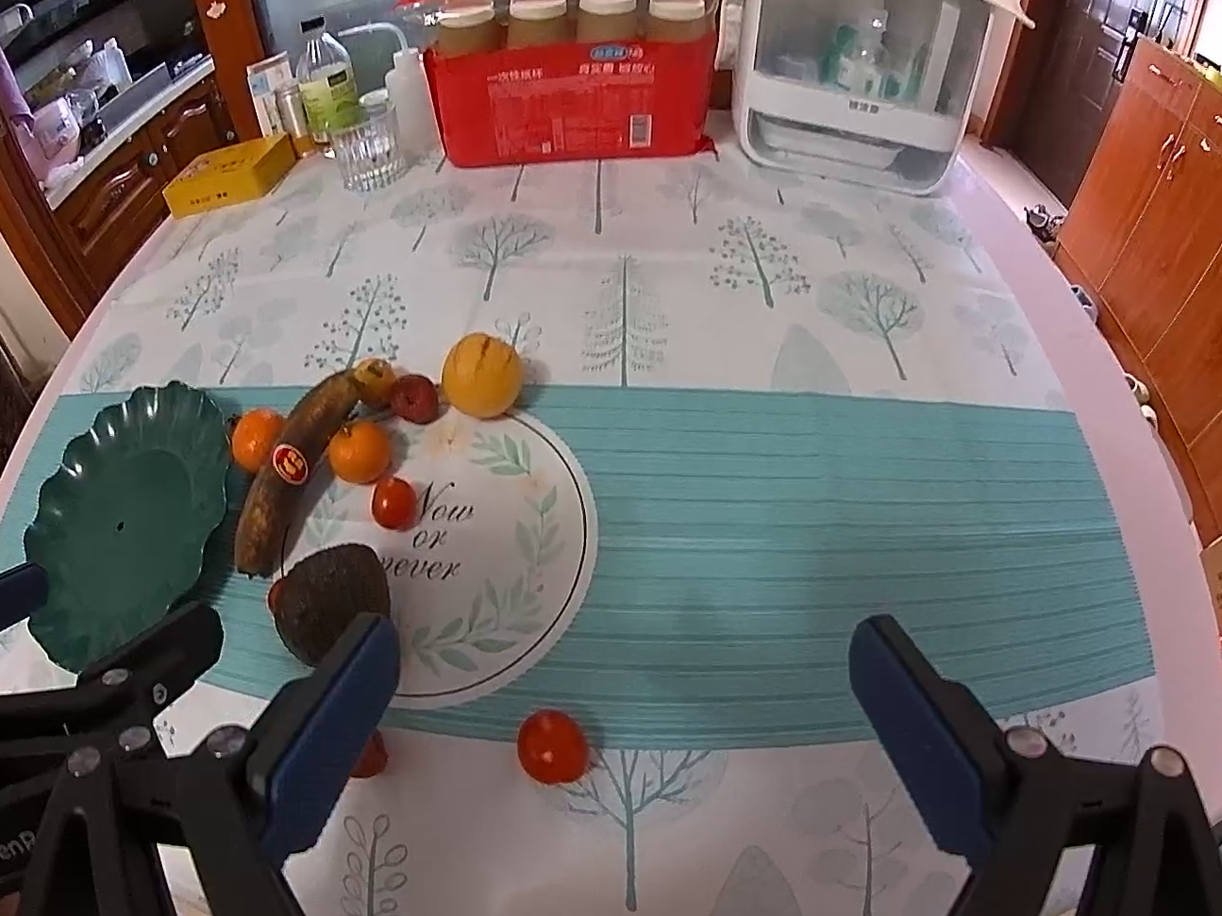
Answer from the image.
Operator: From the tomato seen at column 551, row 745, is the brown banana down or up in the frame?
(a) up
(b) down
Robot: (a)
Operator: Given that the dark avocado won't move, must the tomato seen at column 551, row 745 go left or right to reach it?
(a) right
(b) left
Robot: (b)
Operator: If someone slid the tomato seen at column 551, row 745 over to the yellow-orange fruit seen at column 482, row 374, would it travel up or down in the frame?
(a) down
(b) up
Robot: (b)
